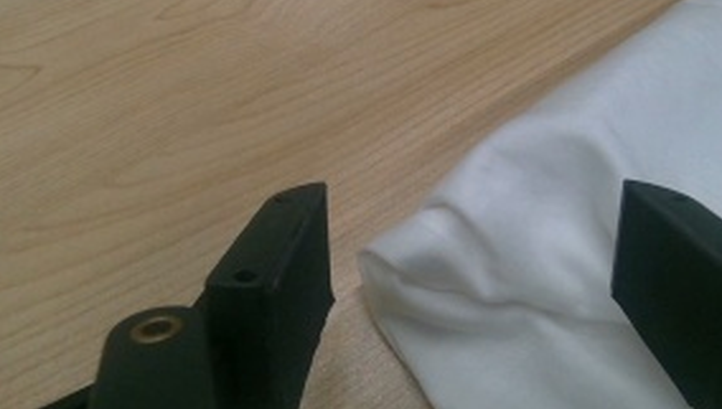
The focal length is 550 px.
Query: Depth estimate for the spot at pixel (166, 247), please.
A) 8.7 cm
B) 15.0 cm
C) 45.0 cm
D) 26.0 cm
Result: B)
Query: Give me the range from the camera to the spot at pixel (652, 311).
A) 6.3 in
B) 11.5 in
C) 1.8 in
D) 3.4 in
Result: D)
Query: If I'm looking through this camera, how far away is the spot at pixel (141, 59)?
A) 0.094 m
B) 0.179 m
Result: B)
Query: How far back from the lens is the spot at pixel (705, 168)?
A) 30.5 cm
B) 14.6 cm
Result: B)
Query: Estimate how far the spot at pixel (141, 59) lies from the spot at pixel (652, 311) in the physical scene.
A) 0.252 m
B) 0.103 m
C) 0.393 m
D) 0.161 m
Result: D)
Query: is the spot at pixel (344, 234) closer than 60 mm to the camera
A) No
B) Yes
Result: A)
